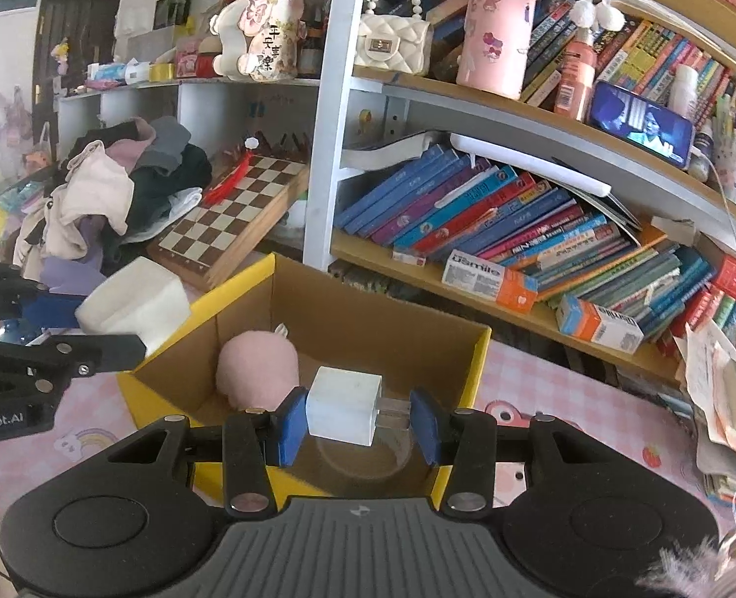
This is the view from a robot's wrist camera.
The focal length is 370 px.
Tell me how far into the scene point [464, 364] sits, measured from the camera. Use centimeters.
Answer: About 35 centimeters from the camera.
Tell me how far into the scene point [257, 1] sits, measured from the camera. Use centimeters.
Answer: About 39 centimeters from the camera.
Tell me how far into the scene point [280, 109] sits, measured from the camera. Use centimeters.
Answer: About 82 centimeters from the camera.
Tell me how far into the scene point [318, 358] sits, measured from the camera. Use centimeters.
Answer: About 43 centimeters from the camera.
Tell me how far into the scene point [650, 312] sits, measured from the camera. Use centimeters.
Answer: About 48 centimeters from the camera.
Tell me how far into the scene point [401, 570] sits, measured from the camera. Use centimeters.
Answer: About 4 centimeters from the camera.
